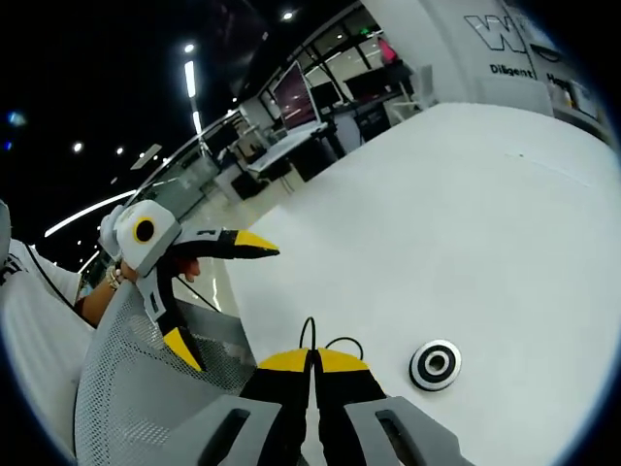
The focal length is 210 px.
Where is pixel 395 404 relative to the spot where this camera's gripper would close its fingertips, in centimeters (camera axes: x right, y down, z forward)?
(2.3, -1.0, -7.8)

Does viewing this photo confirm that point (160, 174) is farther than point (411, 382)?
Yes

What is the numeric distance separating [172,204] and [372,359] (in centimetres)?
564.2

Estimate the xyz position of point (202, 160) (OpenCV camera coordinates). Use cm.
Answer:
(-279.2, -213.2, 429.6)

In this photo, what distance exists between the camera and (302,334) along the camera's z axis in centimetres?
22.0

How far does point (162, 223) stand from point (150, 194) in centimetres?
559.1

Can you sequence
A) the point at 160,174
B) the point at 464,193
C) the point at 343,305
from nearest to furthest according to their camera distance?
the point at 343,305, the point at 464,193, the point at 160,174

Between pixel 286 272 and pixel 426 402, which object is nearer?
pixel 426 402

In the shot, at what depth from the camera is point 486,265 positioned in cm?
16.5

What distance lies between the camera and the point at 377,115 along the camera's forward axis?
5.826 ft

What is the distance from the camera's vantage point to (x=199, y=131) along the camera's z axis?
402.6 centimetres

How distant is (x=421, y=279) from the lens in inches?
7.95

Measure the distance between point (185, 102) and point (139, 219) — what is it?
4415mm

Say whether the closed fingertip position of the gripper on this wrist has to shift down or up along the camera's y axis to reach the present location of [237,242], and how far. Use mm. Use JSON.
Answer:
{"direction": "up", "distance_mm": 65}

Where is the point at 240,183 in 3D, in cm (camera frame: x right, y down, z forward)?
(-136.3, -116.2, 352.2)

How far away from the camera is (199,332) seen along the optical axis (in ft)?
0.805

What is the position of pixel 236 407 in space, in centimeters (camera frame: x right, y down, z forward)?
(-2.4, 5.0, 4.6)

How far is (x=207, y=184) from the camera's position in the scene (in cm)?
454.2

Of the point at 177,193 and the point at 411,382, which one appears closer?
the point at 411,382

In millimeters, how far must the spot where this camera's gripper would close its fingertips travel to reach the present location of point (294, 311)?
136

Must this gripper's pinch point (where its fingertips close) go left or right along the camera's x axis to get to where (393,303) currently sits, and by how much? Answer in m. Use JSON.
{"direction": "right", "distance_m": 0.080}

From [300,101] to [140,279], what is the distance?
668mm

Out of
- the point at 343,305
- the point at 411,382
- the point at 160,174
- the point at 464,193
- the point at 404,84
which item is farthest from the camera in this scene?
the point at 160,174

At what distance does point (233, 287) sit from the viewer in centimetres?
36.2

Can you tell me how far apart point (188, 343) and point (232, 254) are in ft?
0.337

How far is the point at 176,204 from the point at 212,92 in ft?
9.445

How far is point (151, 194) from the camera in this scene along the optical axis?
3919mm
